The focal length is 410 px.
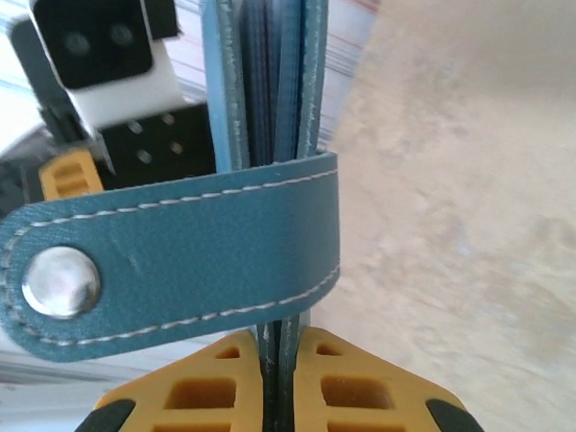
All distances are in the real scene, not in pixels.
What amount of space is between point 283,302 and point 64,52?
0.151m

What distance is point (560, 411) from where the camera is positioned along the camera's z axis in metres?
0.228

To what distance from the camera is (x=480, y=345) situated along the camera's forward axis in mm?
285

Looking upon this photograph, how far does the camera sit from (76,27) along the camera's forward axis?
0.158 meters

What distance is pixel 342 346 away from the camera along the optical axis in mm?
83

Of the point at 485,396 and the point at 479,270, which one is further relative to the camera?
the point at 479,270

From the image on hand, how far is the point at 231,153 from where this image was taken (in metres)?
0.072

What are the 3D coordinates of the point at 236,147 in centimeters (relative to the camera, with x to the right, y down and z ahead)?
(-0.9, -1.2, 7.1)

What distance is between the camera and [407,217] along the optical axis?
0.396 metres

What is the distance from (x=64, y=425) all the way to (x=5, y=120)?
426 millimetres

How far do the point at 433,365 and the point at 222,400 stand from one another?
28.6cm

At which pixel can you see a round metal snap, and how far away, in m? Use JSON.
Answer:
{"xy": [63, 282], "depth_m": 0.059}

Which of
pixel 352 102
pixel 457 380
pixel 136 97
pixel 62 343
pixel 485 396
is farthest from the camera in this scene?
pixel 352 102

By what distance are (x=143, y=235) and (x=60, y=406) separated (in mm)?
378

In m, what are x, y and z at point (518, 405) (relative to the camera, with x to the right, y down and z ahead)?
(0.137, 0.113, 0.250)

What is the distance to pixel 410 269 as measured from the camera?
0.372m

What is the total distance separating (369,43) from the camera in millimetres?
569

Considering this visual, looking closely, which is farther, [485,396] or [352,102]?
[352,102]
